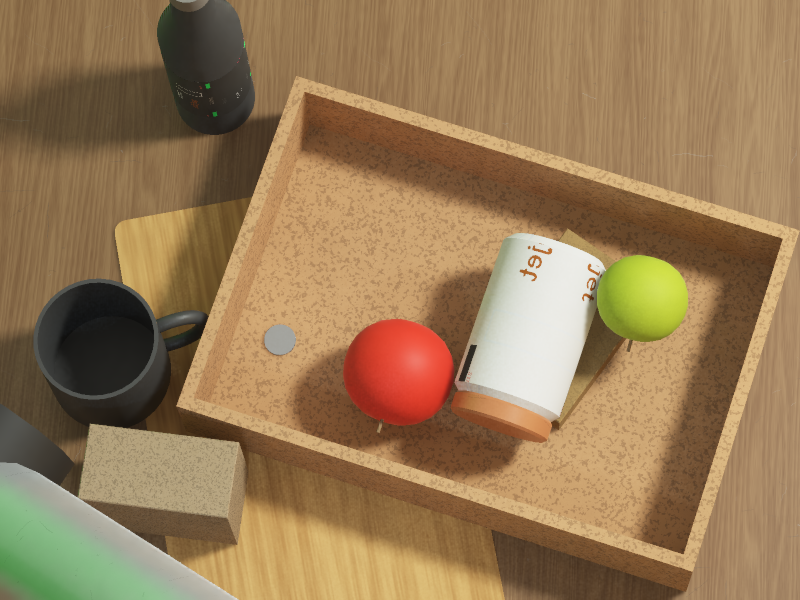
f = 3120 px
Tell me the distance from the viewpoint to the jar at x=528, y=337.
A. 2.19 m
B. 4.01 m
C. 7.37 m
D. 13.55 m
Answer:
A.
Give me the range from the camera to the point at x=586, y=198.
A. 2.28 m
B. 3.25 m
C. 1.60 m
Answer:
A.
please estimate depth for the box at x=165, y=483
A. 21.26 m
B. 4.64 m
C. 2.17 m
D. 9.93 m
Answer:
C.
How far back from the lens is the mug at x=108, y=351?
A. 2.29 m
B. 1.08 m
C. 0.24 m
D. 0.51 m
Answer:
A.
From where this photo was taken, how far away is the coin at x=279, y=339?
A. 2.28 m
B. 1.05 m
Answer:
A.
